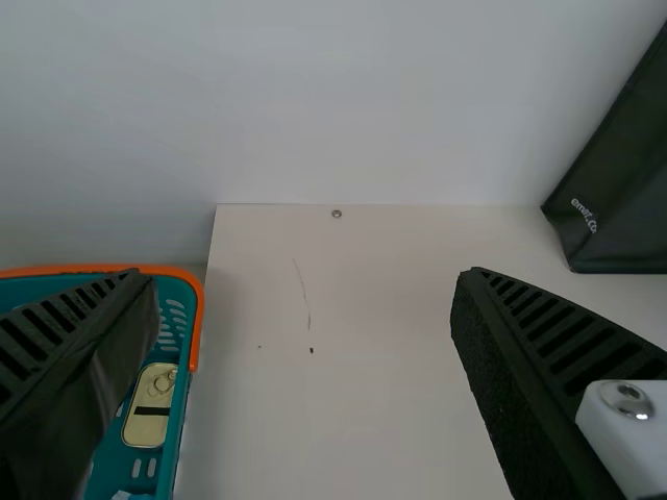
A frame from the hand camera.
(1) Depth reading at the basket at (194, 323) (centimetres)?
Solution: 39.8 cm.
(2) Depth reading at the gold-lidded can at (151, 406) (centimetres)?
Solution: 49.1 cm.
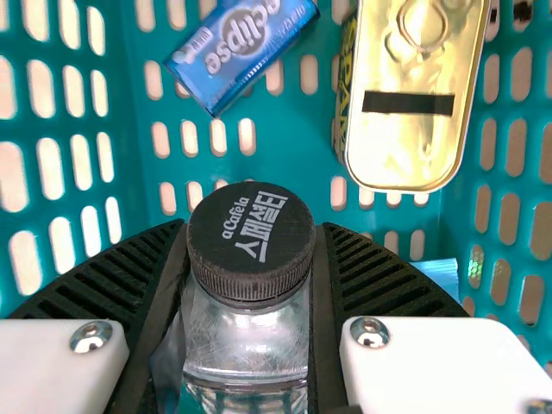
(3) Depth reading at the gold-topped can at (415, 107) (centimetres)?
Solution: 15.3 cm.
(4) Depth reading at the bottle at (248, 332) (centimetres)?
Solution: 10.0 cm.
